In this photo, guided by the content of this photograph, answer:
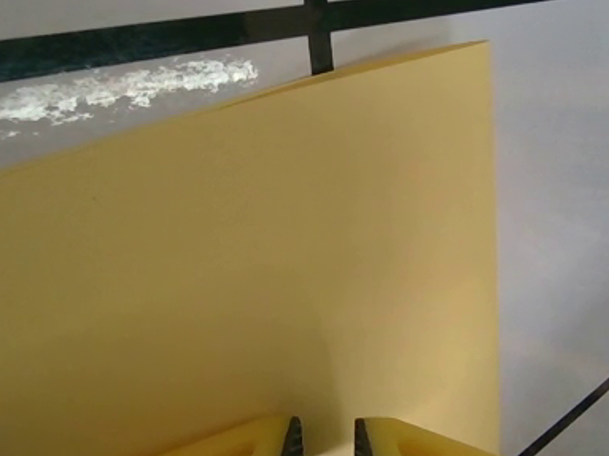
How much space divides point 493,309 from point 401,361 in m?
0.026

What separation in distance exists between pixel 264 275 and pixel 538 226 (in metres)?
0.069

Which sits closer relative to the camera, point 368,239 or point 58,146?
point 58,146

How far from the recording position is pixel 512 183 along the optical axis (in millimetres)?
119

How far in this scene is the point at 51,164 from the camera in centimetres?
6.6

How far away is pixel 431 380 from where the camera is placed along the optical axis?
11.0cm

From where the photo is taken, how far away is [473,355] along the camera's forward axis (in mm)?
117

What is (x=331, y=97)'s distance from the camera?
0.085 meters

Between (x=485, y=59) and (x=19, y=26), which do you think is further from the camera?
(x=485, y=59)

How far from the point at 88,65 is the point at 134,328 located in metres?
0.030

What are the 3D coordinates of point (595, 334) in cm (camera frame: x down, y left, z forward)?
(2.6, -7.2, 15.3)

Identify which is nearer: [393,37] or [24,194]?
[24,194]

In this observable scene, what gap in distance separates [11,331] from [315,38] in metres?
0.052

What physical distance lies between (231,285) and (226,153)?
0.017 meters

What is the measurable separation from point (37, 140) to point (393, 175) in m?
0.050

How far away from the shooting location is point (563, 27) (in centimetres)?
12.0

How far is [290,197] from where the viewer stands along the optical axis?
0.274 feet

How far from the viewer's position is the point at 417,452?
0.080m

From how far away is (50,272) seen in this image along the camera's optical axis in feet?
0.221

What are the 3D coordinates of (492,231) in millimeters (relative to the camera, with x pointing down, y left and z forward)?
(1, -34, 113)

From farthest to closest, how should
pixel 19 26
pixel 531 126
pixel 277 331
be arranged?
1. pixel 531 126
2. pixel 277 331
3. pixel 19 26

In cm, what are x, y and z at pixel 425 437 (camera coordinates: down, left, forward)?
(2.7, -1.6, 8.1)

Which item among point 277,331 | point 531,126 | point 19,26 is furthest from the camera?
point 531,126
